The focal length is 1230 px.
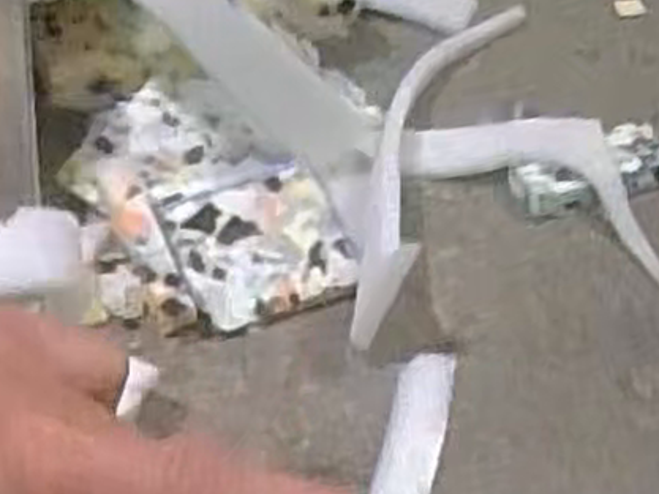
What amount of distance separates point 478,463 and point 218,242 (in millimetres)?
183

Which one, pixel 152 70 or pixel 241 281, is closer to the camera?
pixel 241 281

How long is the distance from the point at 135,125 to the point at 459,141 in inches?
7.94

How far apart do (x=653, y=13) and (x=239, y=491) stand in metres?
0.756

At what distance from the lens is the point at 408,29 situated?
2.891ft

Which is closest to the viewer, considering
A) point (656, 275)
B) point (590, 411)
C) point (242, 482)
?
point (242, 482)

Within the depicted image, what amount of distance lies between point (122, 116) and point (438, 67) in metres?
0.221

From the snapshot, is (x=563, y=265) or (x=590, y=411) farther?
(x=563, y=265)

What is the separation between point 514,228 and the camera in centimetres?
73.7

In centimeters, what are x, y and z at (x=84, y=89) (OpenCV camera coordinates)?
(-14.6, -9.4, 73.4)

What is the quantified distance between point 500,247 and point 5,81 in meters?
0.302

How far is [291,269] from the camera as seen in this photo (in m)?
0.672

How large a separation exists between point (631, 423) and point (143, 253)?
0.881 ft

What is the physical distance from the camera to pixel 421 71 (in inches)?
31.59

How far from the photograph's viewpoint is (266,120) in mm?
725

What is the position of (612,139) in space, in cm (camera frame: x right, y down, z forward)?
(17.4, -6.6, 76.1)

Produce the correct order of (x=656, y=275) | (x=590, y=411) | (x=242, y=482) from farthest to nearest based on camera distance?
(x=656, y=275)
(x=590, y=411)
(x=242, y=482)

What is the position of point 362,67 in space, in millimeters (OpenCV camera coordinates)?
(23, -124, 850)

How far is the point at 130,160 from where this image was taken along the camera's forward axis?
27.75 inches

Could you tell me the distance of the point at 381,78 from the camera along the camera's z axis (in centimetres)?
85.4

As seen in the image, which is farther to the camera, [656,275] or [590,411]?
[656,275]

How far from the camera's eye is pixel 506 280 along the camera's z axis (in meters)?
0.713

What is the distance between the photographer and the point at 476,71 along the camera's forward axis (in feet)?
2.737
